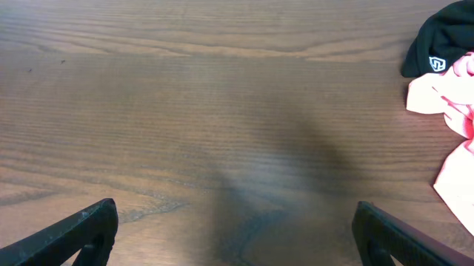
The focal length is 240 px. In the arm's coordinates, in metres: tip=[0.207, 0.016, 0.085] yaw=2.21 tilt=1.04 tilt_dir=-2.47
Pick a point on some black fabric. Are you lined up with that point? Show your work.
Black fabric: at (443, 41)
Where the gripper would land, going straight down: (241, 255)
Offset right in the picture ≈ 0.207 m
Offset up in the picture ≈ 0.188 m
Picture right, in the arm's axes = (cos(yaw), sin(yaw)) = (cos(2.21), sin(2.21)) = (-0.597, 0.803)
Picture up, in the arm's axes = (-sin(yaw), cos(yaw)) = (-0.803, -0.597)
Move = offset right × picture right + offset up × picture up = 0.207 × (-0.597, 0.803) + 0.188 × (-0.803, -0.597) = (-0.275, 0.054) m
Target = tip + move = (0.207, 0.016) + (-0.275, 0.054) = (-0.068, 0.070) m
Distance to move = √((-0.275)² + 0.054²) = 0.280 m
Lined up (within 0.02 m)? 0.280 ≥ 0.02, so no
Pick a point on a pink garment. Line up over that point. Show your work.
Pink garment: at (440, 91)
Where the gripper would land, going straight down: (241, 255)
Offset right in the picture ≈ 0.192 m
Offset up in the picture ≈ 0.138 m
Picture right, in the arm's axes = (cos(yaw), sin(yaw)) = (cos(2.21), sin(2.21)) = (-0.597, 0.803)
Picture up, in the arm's axes = (-sin(yaw), cos(yaw)) = (-0.803, -0.597)
Move = offset right × picture right + offset up × picture up = 0.192 × (-0.597, 0.803) + 0.138 × (-0.803, -0.597) = (-0.225, 0.072) m
Target = tip + move = (0.207, 0.016) + (-0.225, 0.072) = (-0.018, 0.088) m
Distance to move = √((-0.225)² + 0.072²) = 0.236 m
Already lined up (within 0.02 m)? 0.236 ≥ 0.02, so no
